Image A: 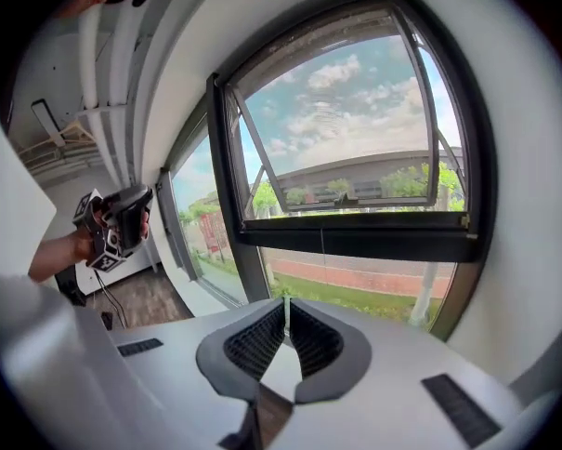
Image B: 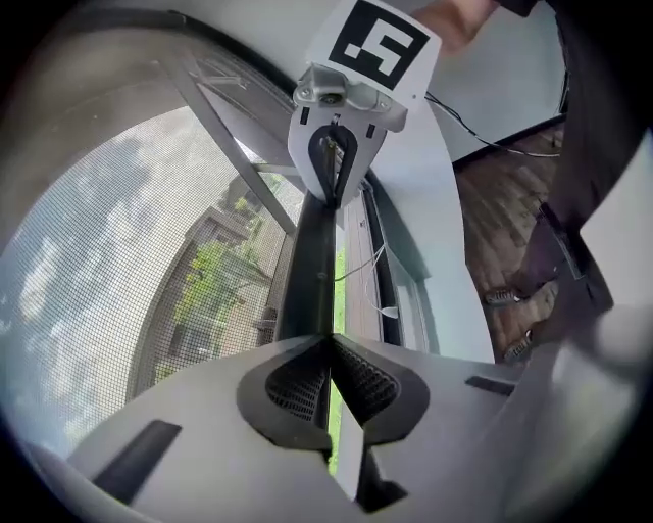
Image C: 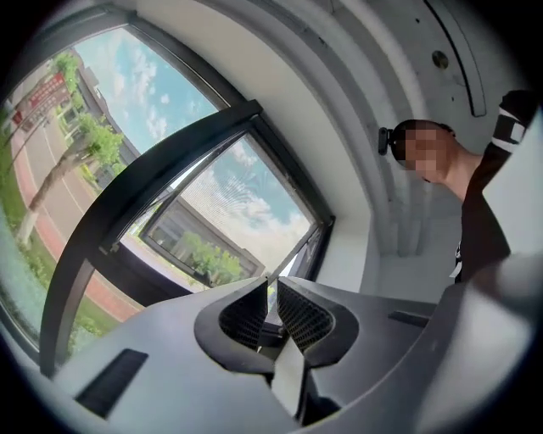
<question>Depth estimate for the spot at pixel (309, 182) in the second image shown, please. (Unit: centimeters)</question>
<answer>around 15.4 cm</answer>
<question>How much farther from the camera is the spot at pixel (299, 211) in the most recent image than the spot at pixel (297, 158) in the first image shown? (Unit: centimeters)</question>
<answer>35.5 cm</answer>
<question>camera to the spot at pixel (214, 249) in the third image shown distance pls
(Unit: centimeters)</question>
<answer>around 66.3 cm</answer>
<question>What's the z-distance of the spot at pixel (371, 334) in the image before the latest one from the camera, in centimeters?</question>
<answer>around 24.8 cm</answer>
